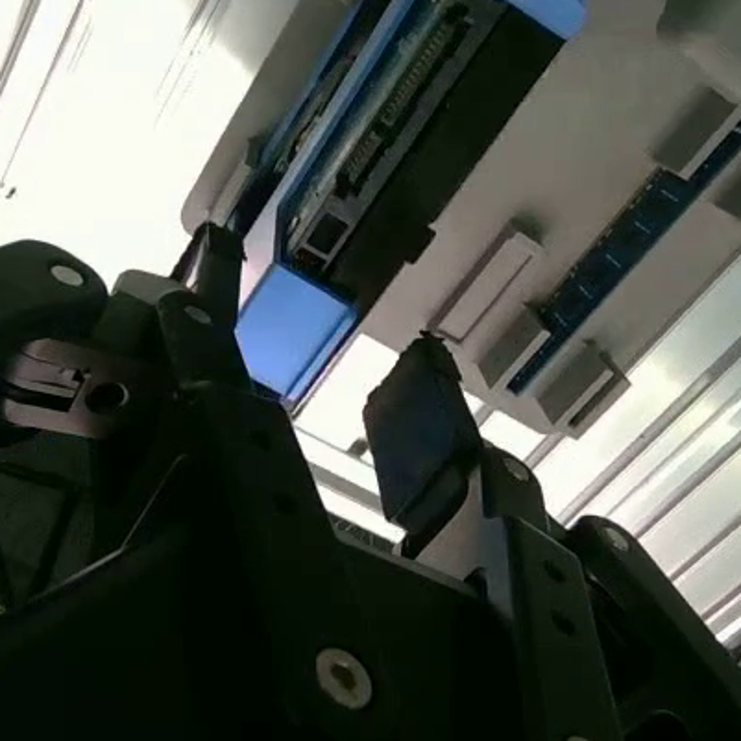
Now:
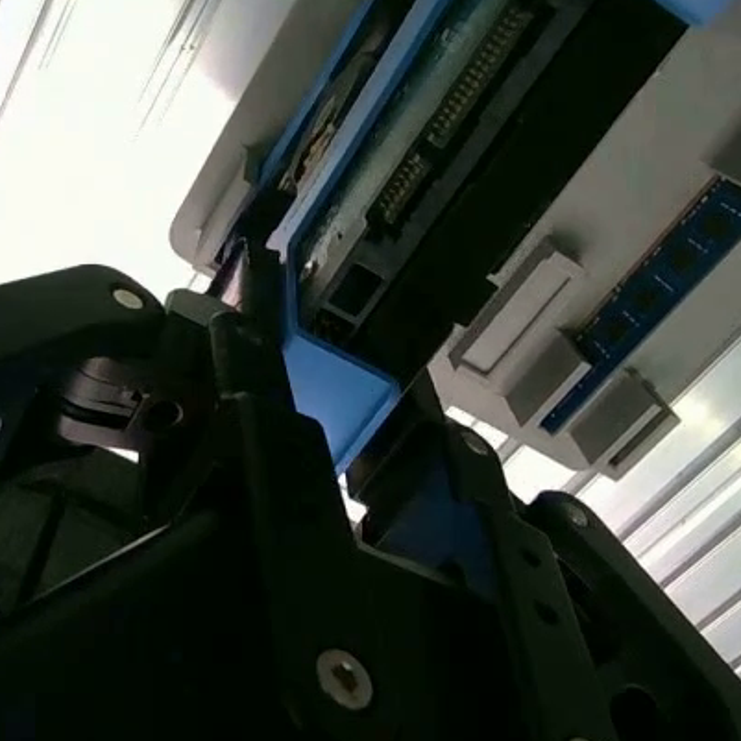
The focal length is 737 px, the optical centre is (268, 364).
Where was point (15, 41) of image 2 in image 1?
[48, 48]
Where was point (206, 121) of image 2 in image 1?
[212, 117]
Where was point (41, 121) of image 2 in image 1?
[69, 117]
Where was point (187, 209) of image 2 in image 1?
[196, 193]
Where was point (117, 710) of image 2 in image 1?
on the gripper
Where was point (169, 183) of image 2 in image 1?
[179, 172]
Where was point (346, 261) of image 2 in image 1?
[320, 211]
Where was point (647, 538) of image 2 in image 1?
[613, 499]
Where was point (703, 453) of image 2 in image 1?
[662, 415]
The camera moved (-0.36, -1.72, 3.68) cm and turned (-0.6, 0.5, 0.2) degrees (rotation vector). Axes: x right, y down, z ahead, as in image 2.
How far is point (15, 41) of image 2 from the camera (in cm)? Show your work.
Match in image 1: (48, 48)
Lens distortion: small
Corrected for the turn = (48, 48) rotated by (0.6, -0.5, -0.2) degrees = (39, 39)
Disparity in x = 39 − 15 = 24 px
Pixels from centre = 39 − 268 = -229 px
Depth = (focal length × move right − pixels from centre × move ahead) ÷ disparity = (737 × (-0.36) − (-229) × 3.68) ÷ 24 = (-265.32 − (-842.72)) ÷ 24 = 577.4 ÷ 24 = 24.1 cm
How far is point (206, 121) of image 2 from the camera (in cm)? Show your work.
Match in image 1: (212, 117)
Lens distortion: small
Corrected for the turn = (212, 117) rotated by (0.6, -0.5, -0.2) degrees = (204, 108)
Disparity in y = 108 − 121 = -13 px
Pixels from centre = 108 − 364 = -256 px
Depth = (focal length × move down − pixels from centre × move ahead) ÷ disparity = (737 × (-1.72) − (-256) × 3.68) ÷ (-13) = (-1267.64 − (-942.08)) ÷ (-13) = -325.56 ÷ (-13) = 25.0 cm
